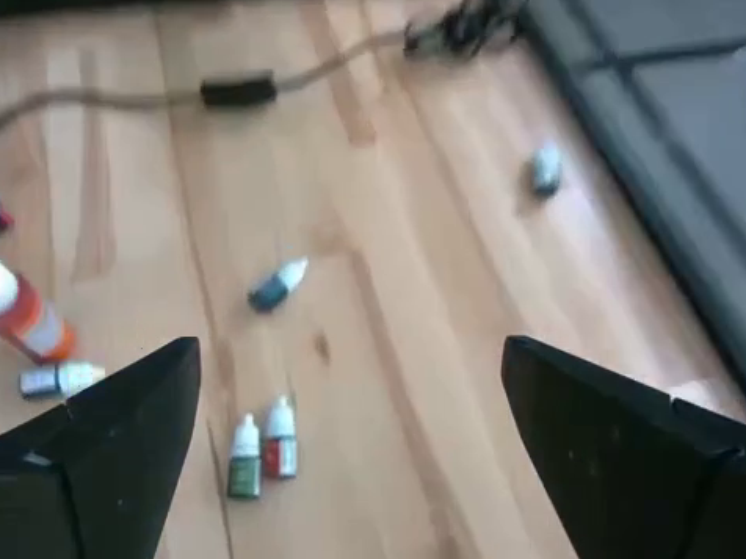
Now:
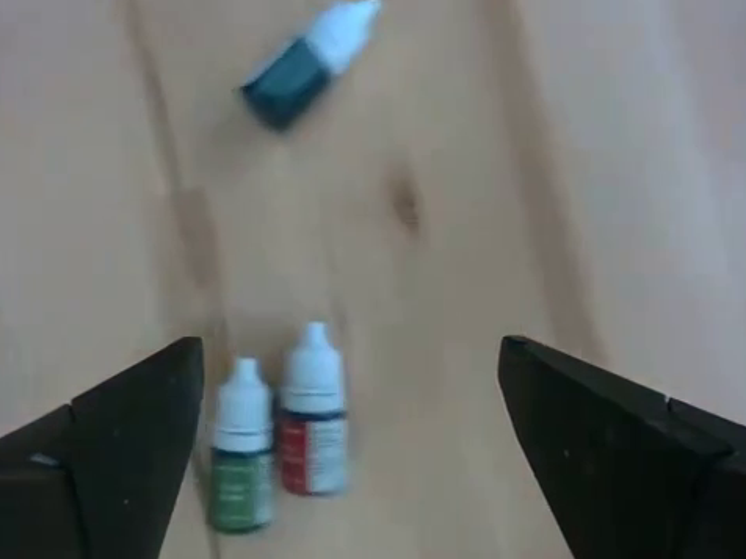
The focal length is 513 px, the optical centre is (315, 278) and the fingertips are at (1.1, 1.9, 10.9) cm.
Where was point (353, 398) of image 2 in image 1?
[299, 432]
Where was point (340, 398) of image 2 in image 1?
[293, 431]
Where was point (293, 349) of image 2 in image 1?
[271, 409]
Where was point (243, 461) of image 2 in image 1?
[248, 461]
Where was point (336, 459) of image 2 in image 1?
[293, 459]
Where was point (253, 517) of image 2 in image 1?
[252, 489]
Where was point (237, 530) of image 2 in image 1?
[243, 495]
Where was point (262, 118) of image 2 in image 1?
[255, 308]
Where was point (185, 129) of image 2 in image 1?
[219, 311]
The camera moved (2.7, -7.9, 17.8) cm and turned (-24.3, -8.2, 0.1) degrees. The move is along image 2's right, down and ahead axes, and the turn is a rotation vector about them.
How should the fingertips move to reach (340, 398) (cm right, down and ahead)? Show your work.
Same point in image 1: (293, 431)
Lens distortion: small
With the camera's turn undone = (293, 431) rotated by (24.3, 8.2, -0.1) degrees = (367, 208)
Shift in y = 208 - 398 = -190 px
Pixels from centre = 208 - 278 = -70 px
Depth = (focal length * move down - pixels from centre * move ahead) / shift = (513 * (-7.9) - (-70) * 17.8) / (-190) = (-4052.7 - (-1246)) / (-190) = -2806.7 / (-190) = 14.8 cm
Right of the camera = (x - centre x) * depth / focal length = (340 - 315) * 14.8 / 513 = 0.7 cm
Down from the camera = (y - centre y) * depth / focal length = (398 - 278) * 14.8 / 513 = 3.5 cm
From the fingertips = (right, down, depth) - fingertips = (0.7, 3.5, 14.8) - (1.1, 1.9, 10.9) = (-0.4, 1.6, 3.9) cm
Between the fingers? no
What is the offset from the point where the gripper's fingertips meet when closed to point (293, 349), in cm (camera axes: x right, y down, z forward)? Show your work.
Same point in image 1: (271, 409)
Lens distortion: small
With the camera's turn undone = (271, 409) rotated by (24.3, 8.2, -0.1) degrees = (346, 187)
Shift in y = 187 - 349 = -162 px
Pixels from centre = 187 - 278 = -91 px
Depth = (focal length * move down - pixels from centre * move ahead) / shift = (513 * (-7.9) - (-91) * 17.8) / (-162) = (-4052.7 - (-1619.8)) / (-162) = -2432.9 / (-162) = 15.0 cm
Right of the camera = (x - centre x) * depth / focal length = (293 - 315) * 15.0 / 513 = -0.6 cm
Down from the camera = (y - centre y) * depth / focal length = (349 - 278) * 15.0 / 513 = 2.1 cm
From the fingertips = (right, down, depth) - fingertips = (-0.6, 2.1, 15.0) - (1.1, 1.9, 10.9) = (-1.7, 0.2, 4.1) cm
Between the fingers? no
